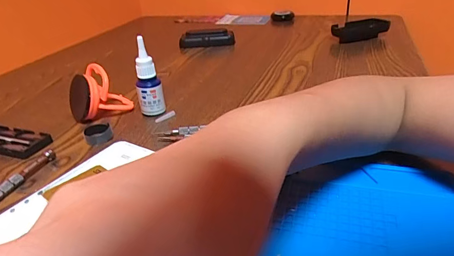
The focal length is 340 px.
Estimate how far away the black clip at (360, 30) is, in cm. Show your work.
Opposite edges: (331, 33), (390, 24)
Physical size across the line of sight ~ 11.4 cm
Apparent size = sqrt((390 - 331)**2 + (33 - 24)**2) = 60 px
Distance from the camera = focal length * physical size / apparent size = 340 * 11.4 / 60 = 64.6 cm
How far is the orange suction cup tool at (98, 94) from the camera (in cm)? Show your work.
Opposite edges: (69, 103), (134, 103)
Physical size across the line of sight ~ 8.2 cm
Apparent size = 134 - 69 = 65 px
Distance from the camera = focal length * physical size / apparent size = 340 * 8.2 / 65 = 42.9 cm
